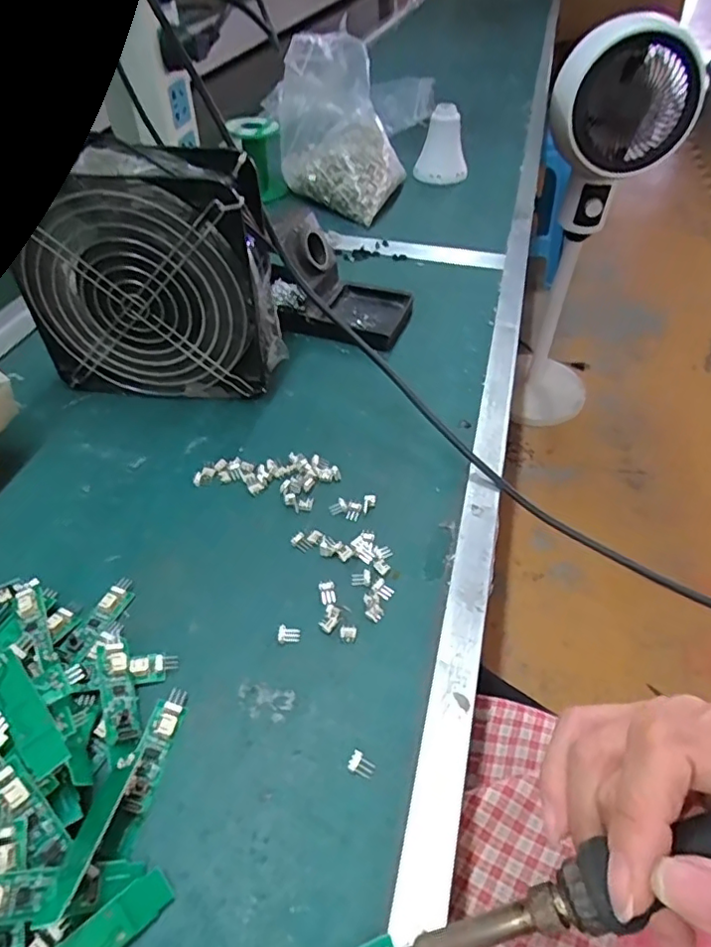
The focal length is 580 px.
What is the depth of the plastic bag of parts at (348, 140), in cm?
63.1
